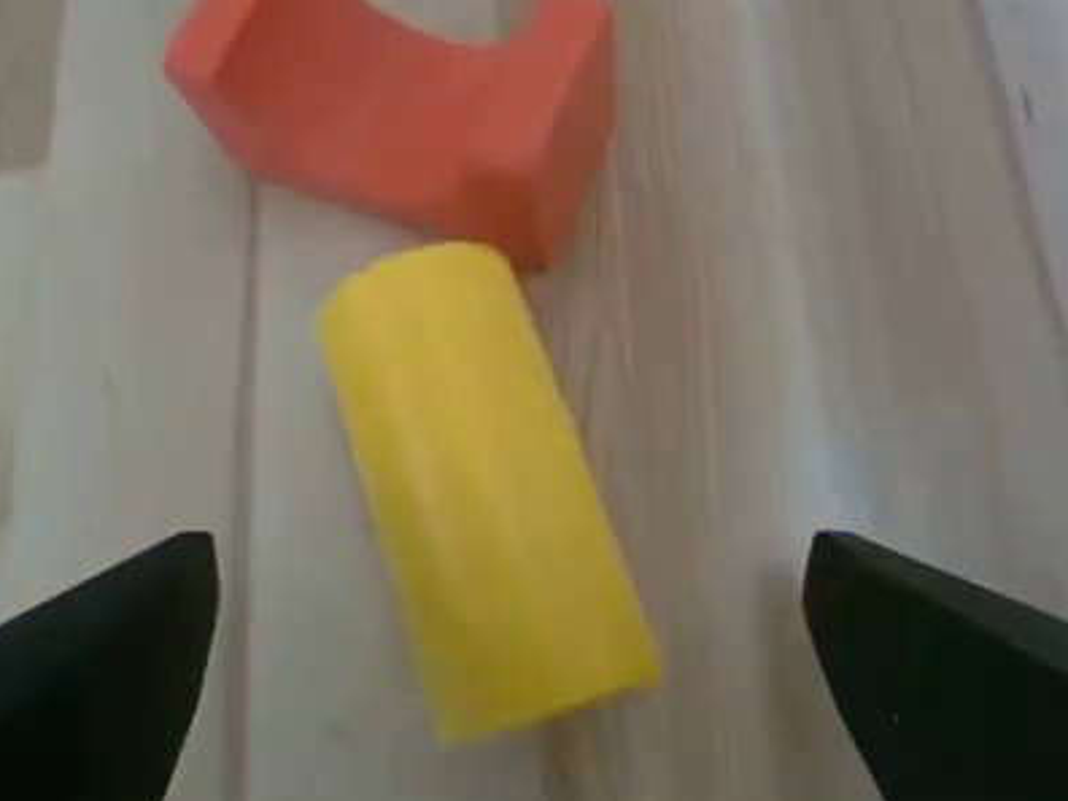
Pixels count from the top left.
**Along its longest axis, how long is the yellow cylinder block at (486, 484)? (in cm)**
5.9 centimetres

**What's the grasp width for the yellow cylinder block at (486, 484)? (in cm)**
2.7 centimetres

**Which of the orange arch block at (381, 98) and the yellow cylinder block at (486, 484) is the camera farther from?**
the orange arch block

